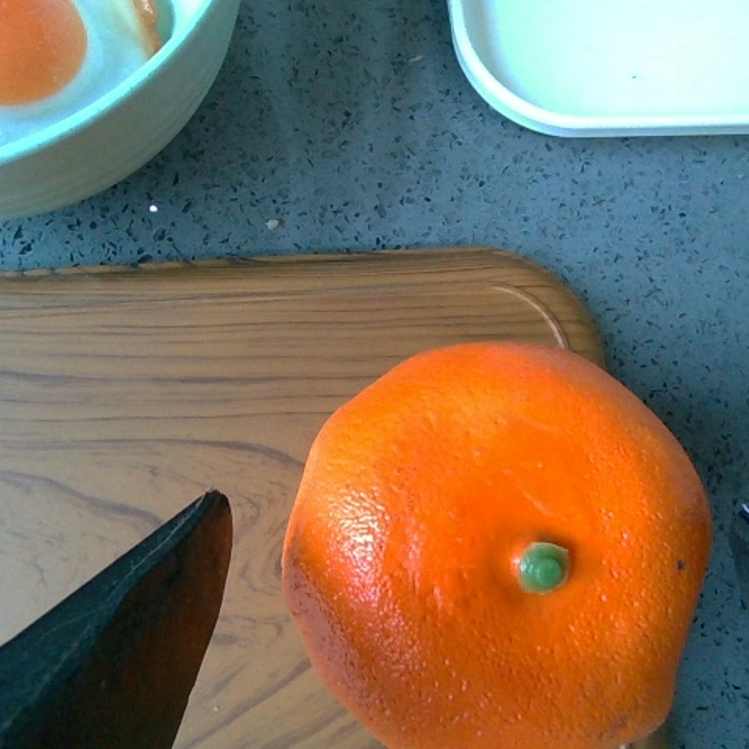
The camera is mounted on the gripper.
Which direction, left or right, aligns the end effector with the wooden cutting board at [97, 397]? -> left
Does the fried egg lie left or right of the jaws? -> Going by the photo, left.
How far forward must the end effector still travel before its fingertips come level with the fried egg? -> Close to 3.2 inches.
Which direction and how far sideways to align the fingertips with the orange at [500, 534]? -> Roughly 0.1 inches to the right for the orange at [500, 534].
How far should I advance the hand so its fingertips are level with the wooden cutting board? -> 2.0 inches from the fingertips.
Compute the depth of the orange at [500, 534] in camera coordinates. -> That's 3.5 inches.
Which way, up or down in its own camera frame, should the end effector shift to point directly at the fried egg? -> Go up.
